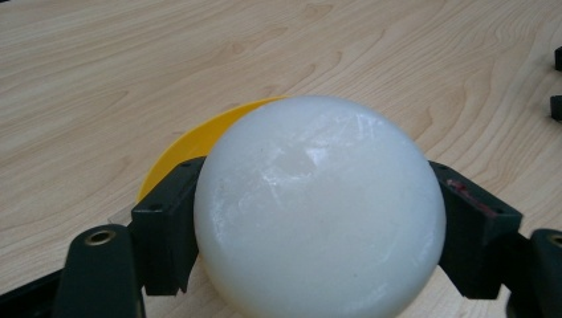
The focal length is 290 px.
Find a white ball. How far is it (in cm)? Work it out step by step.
Location: (321, 208)
Endpoints: (195, 207), (443, 207)
Size in the image = 443 − 195 = 248 px
True size ≈ 6.4 cm
Depth = focal length × true size / size in the image = 290 × 6.4 / 248 = 7.5 cm
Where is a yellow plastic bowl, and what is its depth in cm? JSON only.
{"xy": [194, 145], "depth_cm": 15.8}
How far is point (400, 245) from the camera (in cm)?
6.7
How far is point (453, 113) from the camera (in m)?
0.25
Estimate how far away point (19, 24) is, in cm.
26.7
